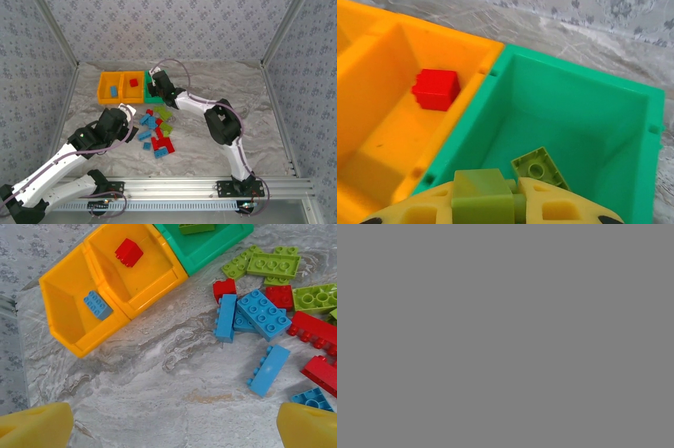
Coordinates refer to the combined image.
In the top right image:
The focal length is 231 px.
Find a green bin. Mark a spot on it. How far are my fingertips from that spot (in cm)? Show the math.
Where the fingertips would meet: at (488, 191), depth ≈ 9.3 cm
Green bin: at (579, 116), depth ≈ 19.6 cm
Ahead = object depth − fingertip depth = 19.6 − 9.3 = 10.3 cm
Right of the fingertips ≈ 7.9 cm
Down from the fingertips ≈ -2.5 cm
Distance = √(ahead² + right² + down²) = √(10.3² + 7.9² + (-2.5)²) = 13.2 cm
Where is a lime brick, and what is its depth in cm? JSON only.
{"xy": [484, 207], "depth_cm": 6.7}
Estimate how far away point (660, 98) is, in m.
0.153
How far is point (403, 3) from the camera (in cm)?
37.8
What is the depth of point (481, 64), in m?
0.183
